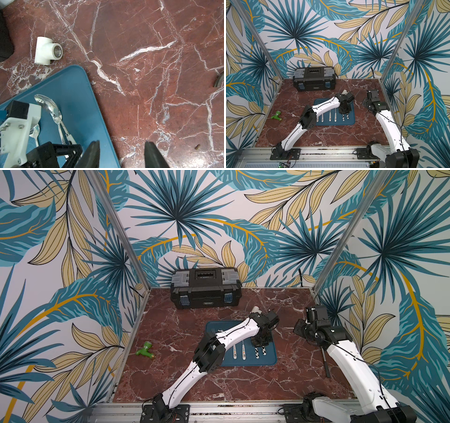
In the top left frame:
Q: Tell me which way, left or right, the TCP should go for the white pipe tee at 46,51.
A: left
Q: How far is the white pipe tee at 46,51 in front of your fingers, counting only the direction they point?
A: ~23.4 cm
